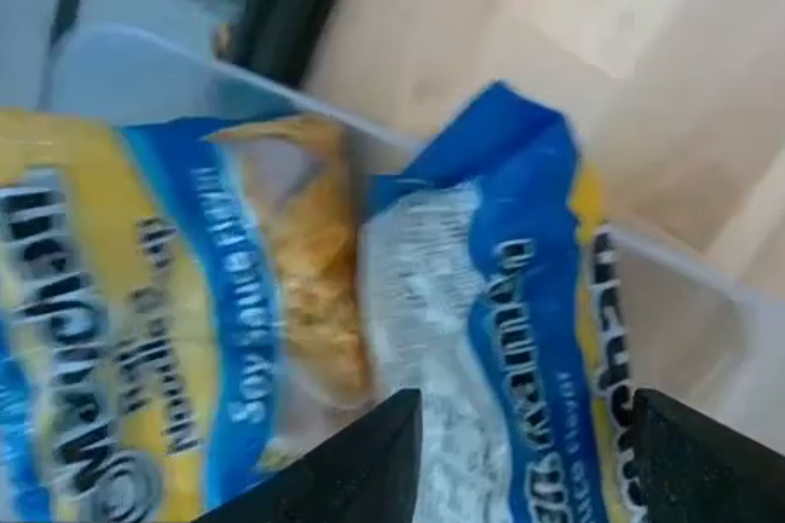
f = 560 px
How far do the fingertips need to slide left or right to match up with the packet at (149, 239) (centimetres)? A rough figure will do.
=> Left 9 centimetres.
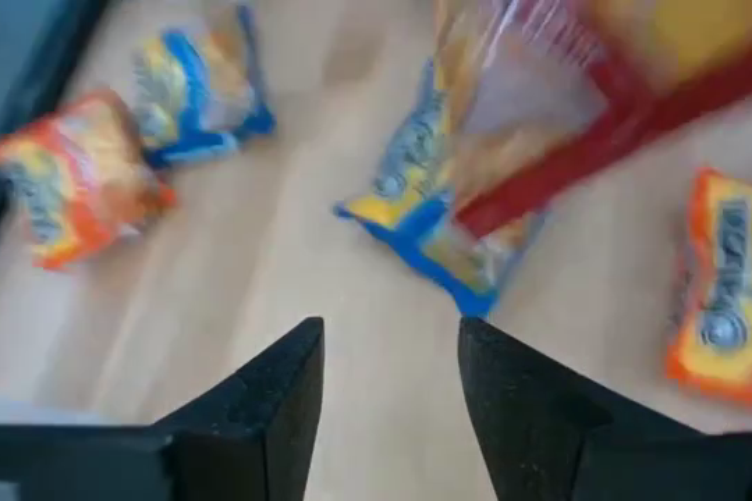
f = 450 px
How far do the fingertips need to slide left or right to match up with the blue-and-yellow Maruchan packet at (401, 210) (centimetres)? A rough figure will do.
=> Right 2 centimetres.
